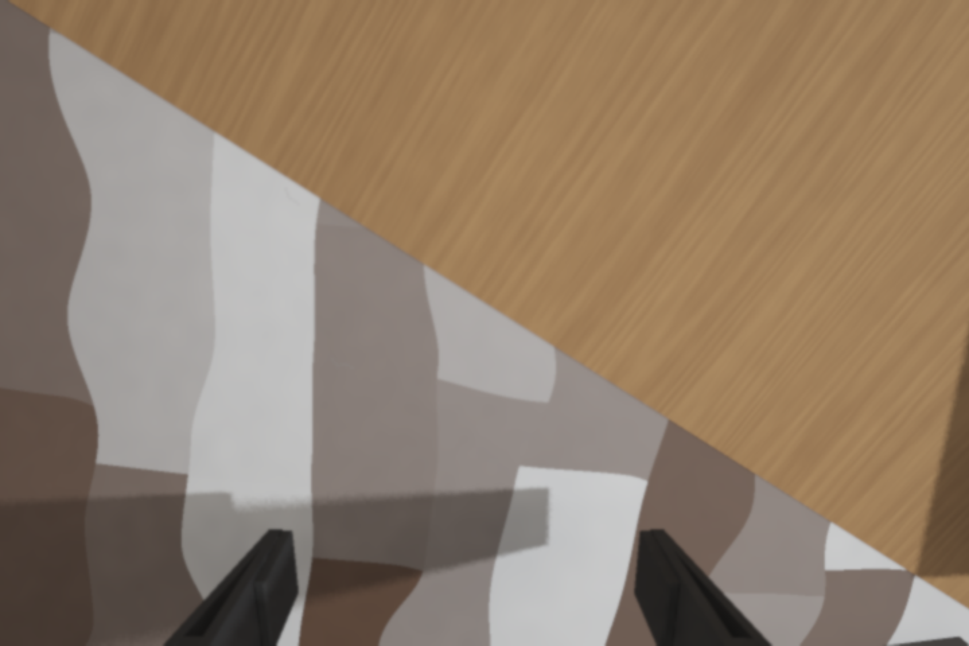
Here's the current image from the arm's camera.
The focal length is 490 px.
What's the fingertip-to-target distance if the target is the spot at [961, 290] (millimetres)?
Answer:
127 millimetres
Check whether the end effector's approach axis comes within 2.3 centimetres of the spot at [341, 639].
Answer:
No
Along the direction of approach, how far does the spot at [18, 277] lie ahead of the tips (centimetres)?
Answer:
1.6 centimetres
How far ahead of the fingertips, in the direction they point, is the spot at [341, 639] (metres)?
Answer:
0.017 metres
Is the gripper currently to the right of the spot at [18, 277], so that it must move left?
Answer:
Yes
